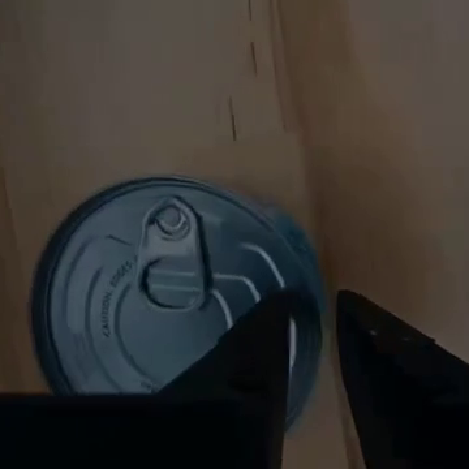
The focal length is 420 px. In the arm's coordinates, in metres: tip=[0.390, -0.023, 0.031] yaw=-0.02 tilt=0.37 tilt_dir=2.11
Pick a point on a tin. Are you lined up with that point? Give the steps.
Tin: at (172, 293)
Where the gripper would land: (319, 309)
Gap right in the picture ≈ -0.039 m
Gap up in the picture ≈ 0.004 m
Picture right, in the arm's axes = (cos(yaw), sin(yaw)) = (cos(-0.02), sin(-0.02)) = (1.000, -0.020)
Picture up, in the arm's axes = (-sin(yaw), cos(yaw)) = (0.020, 1.000)
Move = gap right · picture right + gap up · picture up = -0.039 · (1.000, -0.020) + 0.004 · (0.020, 1.000) = (-0.039, 0.005) m
New position = tip + move = (0.390, -0.023) + (-0.039, 0.005) = (0.351, -0.018) m
Length of the move = √((-0.039)² + 0.005²) = 0.039 m
Lined up (within 0.02 m)? 0.039 ≥ 0.02, so no
